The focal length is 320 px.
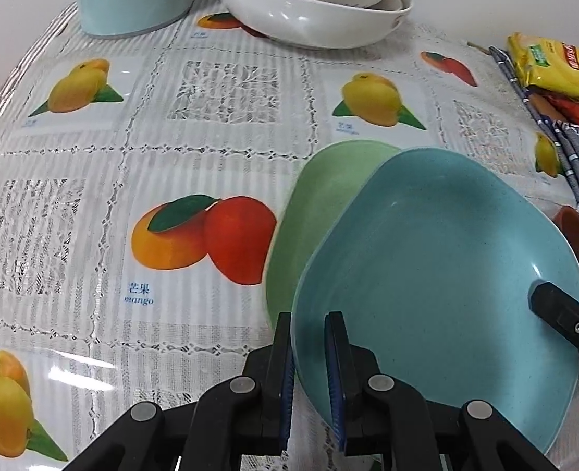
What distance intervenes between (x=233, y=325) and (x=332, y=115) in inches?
6.37

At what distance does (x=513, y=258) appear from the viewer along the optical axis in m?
0.15

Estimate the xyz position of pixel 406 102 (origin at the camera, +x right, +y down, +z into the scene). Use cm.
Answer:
(10.1, -11.8, 25.2)

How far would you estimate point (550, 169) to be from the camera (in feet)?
0.92

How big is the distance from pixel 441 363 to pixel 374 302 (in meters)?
0.05

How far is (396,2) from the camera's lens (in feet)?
0.80

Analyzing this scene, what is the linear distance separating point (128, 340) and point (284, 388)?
0.10m

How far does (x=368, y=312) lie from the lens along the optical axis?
13.7 centimetres

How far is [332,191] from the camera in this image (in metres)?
0.17

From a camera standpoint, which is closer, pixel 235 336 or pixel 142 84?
pixel 235 336

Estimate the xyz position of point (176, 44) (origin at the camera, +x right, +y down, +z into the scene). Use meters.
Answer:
(-0.104, -0.171, 0.239)

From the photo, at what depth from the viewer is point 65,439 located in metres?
0.11

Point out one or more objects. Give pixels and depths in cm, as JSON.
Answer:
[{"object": "green plate", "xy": [314, 213], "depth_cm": 16.7}, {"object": "desk", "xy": [106, 171], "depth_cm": 17.8}]

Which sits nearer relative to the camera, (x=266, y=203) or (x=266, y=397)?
(x=266, y=397)

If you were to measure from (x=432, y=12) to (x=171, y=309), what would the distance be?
50.0cm

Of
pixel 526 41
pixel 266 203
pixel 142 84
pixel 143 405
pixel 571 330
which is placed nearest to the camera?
pixel 143 405

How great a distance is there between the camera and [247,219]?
0.18 meters

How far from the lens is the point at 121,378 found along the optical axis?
13.4 cm
